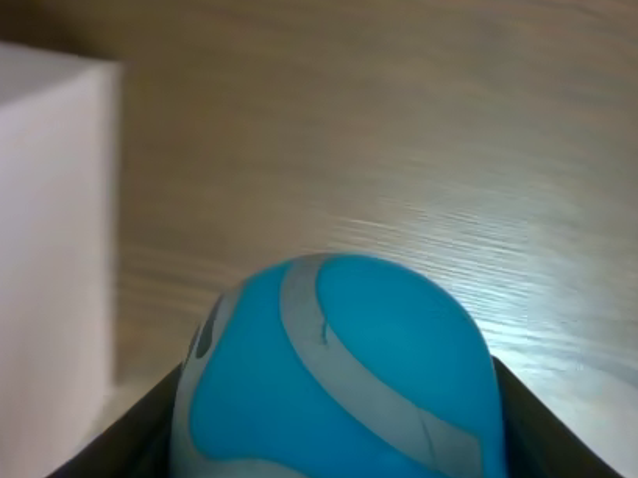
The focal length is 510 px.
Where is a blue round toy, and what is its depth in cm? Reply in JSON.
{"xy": [339, 381], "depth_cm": 7.1}
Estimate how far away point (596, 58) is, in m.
0.206
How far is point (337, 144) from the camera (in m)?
0.224
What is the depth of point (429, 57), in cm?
20.7
